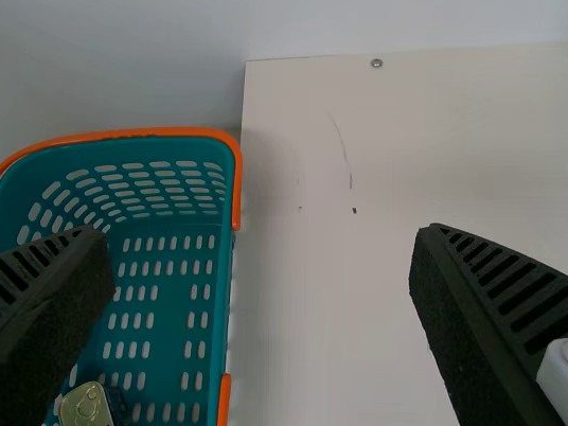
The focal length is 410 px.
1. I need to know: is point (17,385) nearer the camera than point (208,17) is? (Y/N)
Y
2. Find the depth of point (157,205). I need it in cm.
57.9
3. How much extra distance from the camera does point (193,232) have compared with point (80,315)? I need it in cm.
51.0
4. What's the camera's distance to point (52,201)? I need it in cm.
49.5
